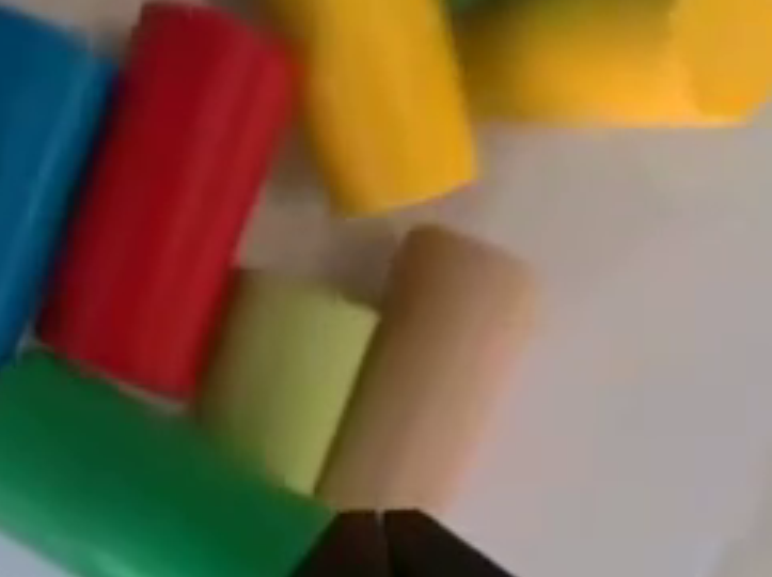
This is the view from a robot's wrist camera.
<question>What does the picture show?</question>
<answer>A blurry close-up shows several coloured cylinders lying on a pale surface, with dark gripper tips at the bottom edge.</answer>
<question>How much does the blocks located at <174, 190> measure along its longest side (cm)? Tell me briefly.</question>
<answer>Measured end to end, the blocks located at <174, 190> is approximately 6.1 cm.</answer>
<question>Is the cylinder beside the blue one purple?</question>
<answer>No, the cylinder beside the blue one is red.</answer>
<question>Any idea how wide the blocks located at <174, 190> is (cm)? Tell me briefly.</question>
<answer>The breadth of the blocks located at <174, 190> is about 2.7 cm.</answer>
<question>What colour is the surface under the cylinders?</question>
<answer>Pale greyish white.</answer>
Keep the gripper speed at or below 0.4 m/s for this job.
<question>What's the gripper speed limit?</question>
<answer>The gripper speed limit is 0.4 m/s.</answer>
